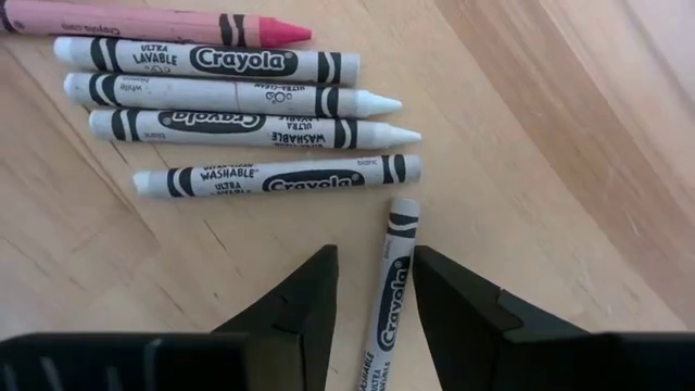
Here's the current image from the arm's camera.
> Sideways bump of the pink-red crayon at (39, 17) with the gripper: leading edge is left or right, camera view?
left
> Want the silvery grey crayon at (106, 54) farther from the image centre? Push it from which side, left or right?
right
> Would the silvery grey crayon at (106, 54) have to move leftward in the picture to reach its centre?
no
